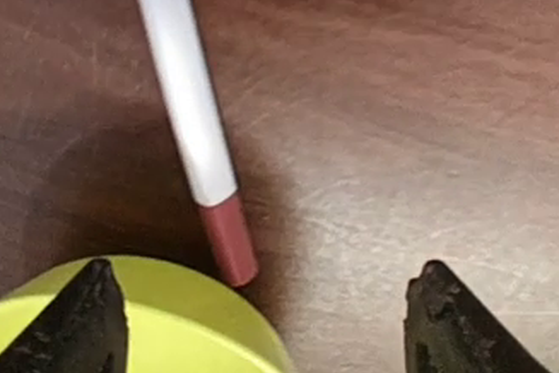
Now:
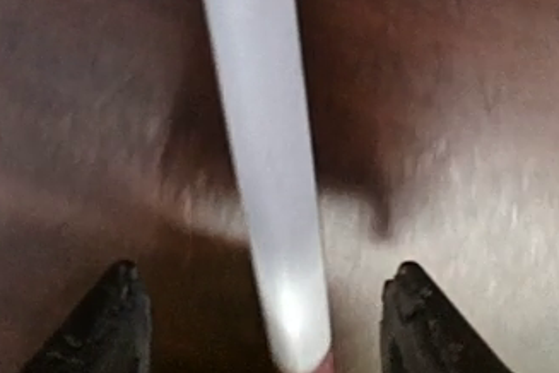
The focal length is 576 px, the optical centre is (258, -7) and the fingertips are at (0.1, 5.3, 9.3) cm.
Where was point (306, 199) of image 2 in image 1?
[193, 50]
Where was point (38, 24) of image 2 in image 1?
out of view
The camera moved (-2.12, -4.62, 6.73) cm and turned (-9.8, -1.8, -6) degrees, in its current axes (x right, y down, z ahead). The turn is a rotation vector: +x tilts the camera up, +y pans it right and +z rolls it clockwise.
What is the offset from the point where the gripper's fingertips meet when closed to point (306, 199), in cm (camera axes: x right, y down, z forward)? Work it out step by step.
Same point in image 1: (193, 50)
Lens distortion: small
Corrected for the turn = (193, 50) rotated by (9.8, 1.8, 6) degrees = (211, -55)
Parallax in y = -55 - 199 = -254 px
Pixels from centre = -55 - (-7) = -48 px
Depth = (focal length · move down - pixels from centre · move ahead) / parallax = (576 · (-4.62) - (-48) · 6.73) / (-254) = (-2661.12 - (-323.04)) / (-254) = -2338.08 / (-254) = 9.2 cm
Right of the camera = (x - centre x) · depth / focal length = (306 - 258) · 9.2 / 576 = 0.8 cm
Down from the camera = (y - centre y) · depth / focal length = (199 - (-7)) · 9.2 / 576 = 3.3 cm
Offset = (right, down, depth) - fingertips = (0.8, 3.3, 9.2) - (0.1, 5.3, 9.3) = (0.7, -2.0, -0.1) cm
Between the fingers? maybe
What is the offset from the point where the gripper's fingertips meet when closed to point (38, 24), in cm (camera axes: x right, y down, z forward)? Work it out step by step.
Same point in image 1: out of view, so can't triangulate
Depth by eye ≈ 9.6 cm
Right of the camera ≈ -3.9 cm
Down from the camera ≈ 0.5 cm
Offset = (right, down, depth) - fingertips = (-3.9, 0.5, 9.6) - (0.1, 5.3, 9.3) = (-4.0, -4.8, 0.3) cm
Between the fingers? no
